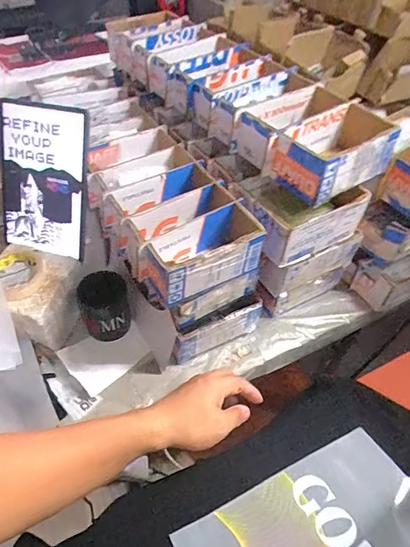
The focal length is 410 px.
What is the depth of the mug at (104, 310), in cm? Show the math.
Endpoints: (104, 270), (104, 342)
Physical span: about 12.4 cm
Span in the image = 342 - 270 = 72 px
Depth = focal length * physical span / span in the image = 410 * 12.4 / 72 = 70.6 cm
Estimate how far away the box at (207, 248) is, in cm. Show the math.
Endpoints: (138, 285), (262, 226)
Physical span: about 19.1 cm
Span in the image = sqrt((262 - 138)^2 + (285 - 226)^2) = 137 px
Depth = focal length * physical span / span in the image = 410 * 19.1 / 137 = 57.2 cm
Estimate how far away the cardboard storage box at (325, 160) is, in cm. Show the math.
Endpoints: (279, 183), (396, 124)
Physical span: about 19.1 cm
Span in the image = sqrt((396 - 279)^2 + (183 - 124)^2) = 131 px
Depth = focal length * physical span / span in the image = 410 * 19.1 / 131 = 59.8 cm
